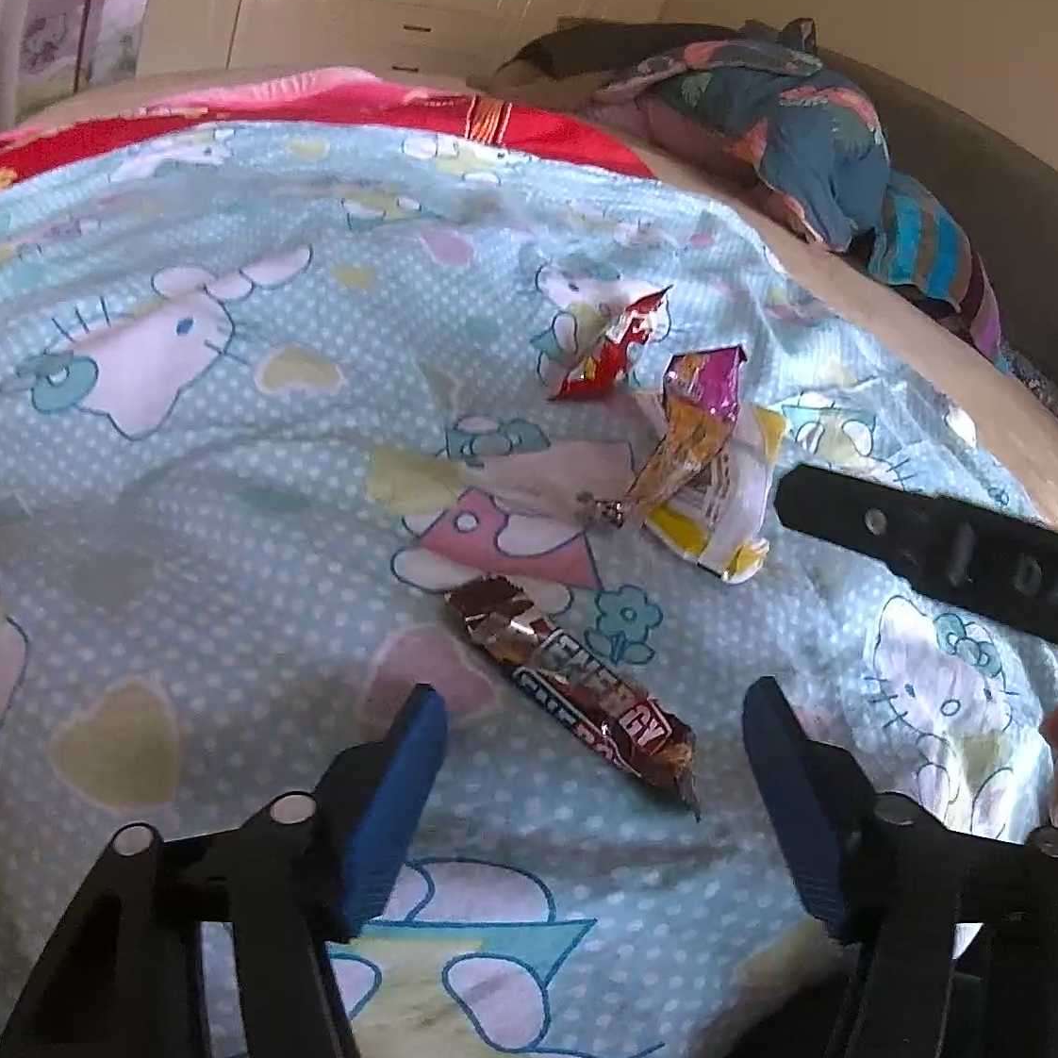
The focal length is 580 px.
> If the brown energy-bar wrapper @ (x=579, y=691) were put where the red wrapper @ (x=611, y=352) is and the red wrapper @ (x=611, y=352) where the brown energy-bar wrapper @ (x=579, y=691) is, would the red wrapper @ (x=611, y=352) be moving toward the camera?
yes
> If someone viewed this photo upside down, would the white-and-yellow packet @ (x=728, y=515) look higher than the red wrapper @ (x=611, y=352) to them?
yes
